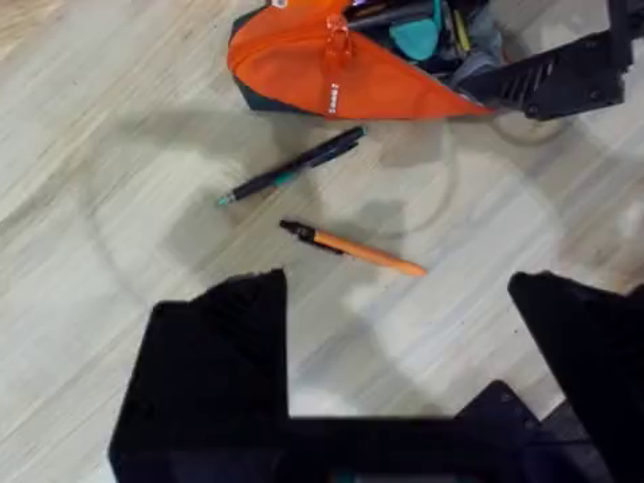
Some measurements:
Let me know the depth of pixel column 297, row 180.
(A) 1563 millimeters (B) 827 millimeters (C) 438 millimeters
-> C
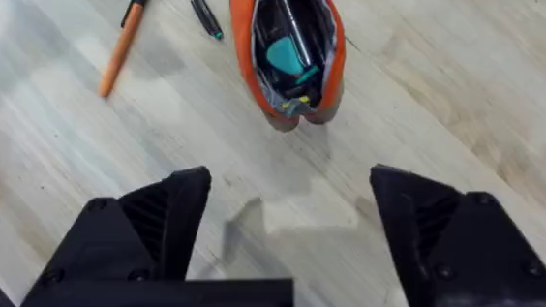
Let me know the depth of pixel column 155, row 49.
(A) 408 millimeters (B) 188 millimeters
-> A
